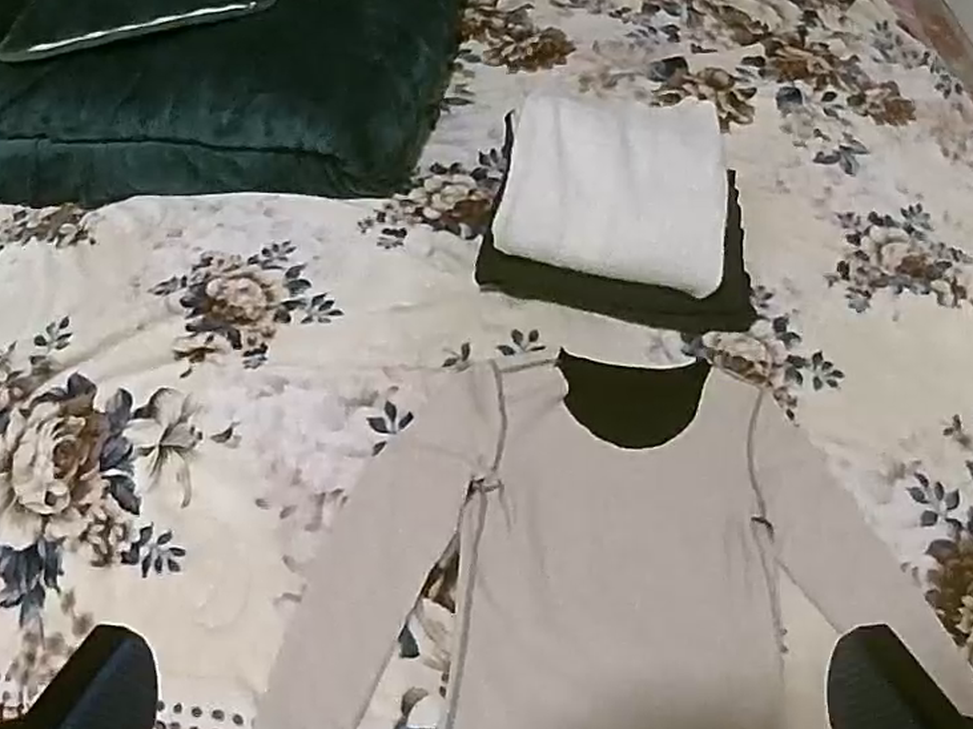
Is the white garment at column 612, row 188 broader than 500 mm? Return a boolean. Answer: False
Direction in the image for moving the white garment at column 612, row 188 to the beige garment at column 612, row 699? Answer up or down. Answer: Down.
